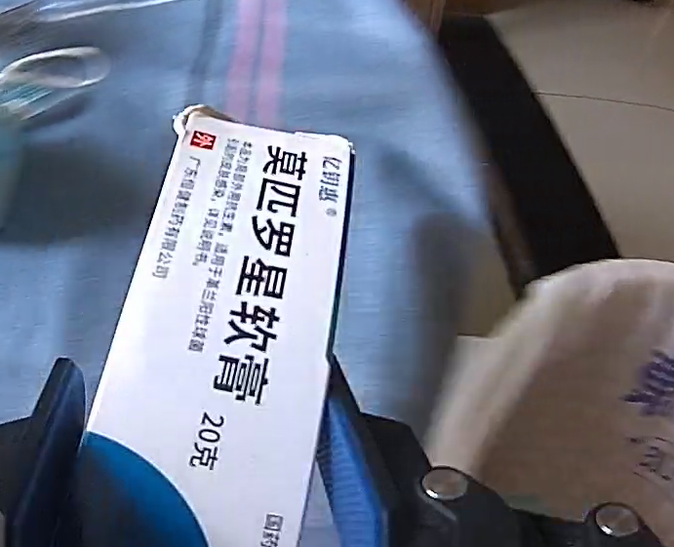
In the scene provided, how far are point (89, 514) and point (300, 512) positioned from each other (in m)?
0.035

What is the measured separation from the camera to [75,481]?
0.089 meters

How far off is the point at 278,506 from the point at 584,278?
0.628ft

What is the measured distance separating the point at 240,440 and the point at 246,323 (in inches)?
0.88

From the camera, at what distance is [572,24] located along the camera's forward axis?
1481mm

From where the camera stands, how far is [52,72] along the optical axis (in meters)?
0.254

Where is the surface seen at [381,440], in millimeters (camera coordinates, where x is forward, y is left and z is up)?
(97, -8, -27)

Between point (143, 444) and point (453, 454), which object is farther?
point (453, 454)

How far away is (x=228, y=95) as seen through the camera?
277 mm

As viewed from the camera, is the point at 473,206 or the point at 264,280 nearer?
the point at 264,280

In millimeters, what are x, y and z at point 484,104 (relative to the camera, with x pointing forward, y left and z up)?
(1151, -305, 326)

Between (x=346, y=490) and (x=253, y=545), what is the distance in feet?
0.060

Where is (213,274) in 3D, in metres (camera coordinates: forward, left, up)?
(0.114, 0.024, 0.000)

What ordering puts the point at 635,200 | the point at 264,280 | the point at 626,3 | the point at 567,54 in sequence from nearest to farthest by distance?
the point at 264,280
the point at 635,200
the point at 567,54
the point at 626,3

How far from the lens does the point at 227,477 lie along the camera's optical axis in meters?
0.097

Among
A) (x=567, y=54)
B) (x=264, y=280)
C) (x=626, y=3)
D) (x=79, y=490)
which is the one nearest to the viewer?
(x=79, y=490)

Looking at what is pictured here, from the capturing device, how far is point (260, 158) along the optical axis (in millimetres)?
130

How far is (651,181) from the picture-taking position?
111.3 cm

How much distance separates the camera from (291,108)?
0.904 feet

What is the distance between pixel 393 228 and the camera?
0.233m

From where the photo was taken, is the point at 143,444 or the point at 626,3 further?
the point at 626,3

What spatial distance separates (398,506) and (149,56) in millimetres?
276

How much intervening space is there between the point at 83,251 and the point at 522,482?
0.902 feet
